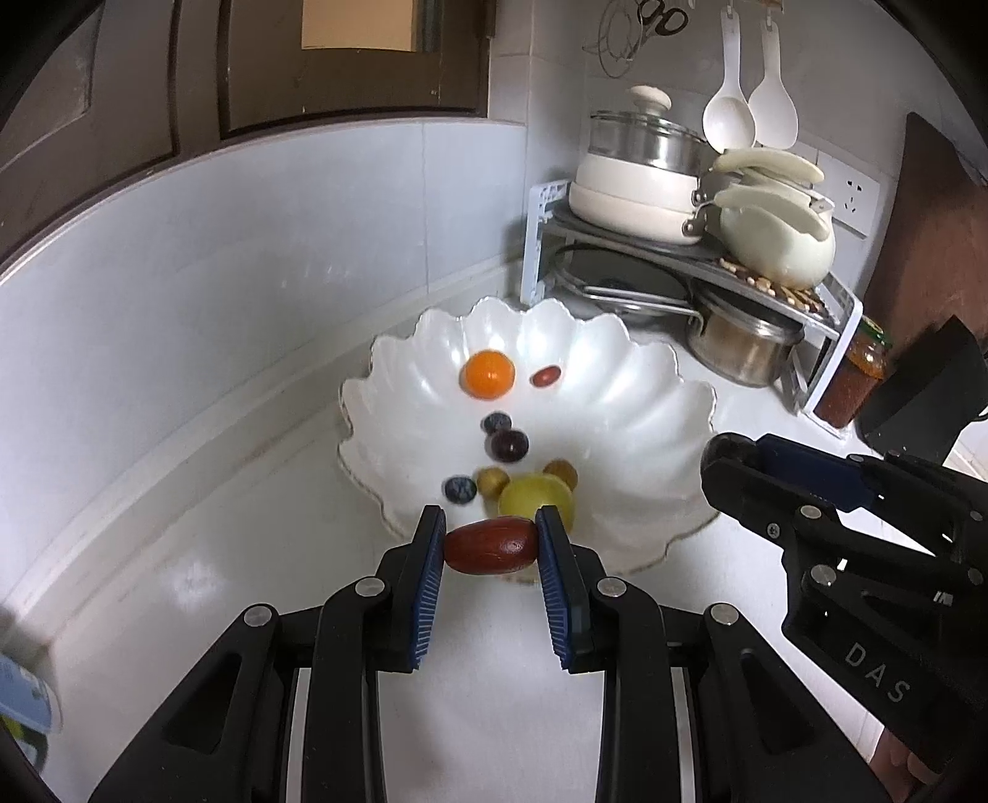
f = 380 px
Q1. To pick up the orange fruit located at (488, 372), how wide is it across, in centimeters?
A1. Approx. 4.6 cm.

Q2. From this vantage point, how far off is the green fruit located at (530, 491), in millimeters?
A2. Approx. 217 mm.

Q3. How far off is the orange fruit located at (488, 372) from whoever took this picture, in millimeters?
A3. Approx. 323 mm.

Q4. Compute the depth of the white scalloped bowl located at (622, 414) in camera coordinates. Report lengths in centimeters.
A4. Approx. 32.6 cm.

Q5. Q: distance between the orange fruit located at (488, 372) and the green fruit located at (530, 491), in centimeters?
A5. Approx. 13.6 cm.

